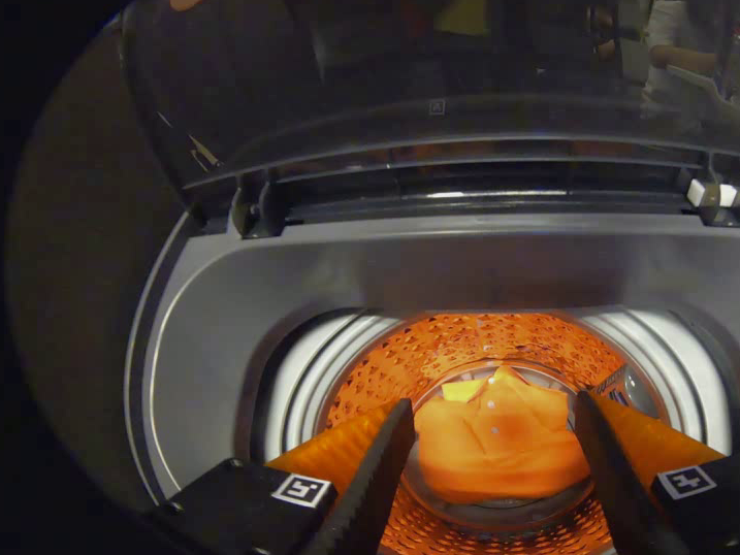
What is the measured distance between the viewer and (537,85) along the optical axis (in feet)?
0.355

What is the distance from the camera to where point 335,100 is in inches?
5.63

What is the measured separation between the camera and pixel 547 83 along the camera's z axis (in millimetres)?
106

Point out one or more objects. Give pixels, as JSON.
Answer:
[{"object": "washing machine", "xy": [483, 270]}, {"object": "orange shirt", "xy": [499, 451]}, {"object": "grey top panel", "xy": [235, 301]}, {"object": "drum", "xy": [462, 353]}, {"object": "clear lid", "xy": [462, 33]}]

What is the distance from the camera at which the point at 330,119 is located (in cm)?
15.1
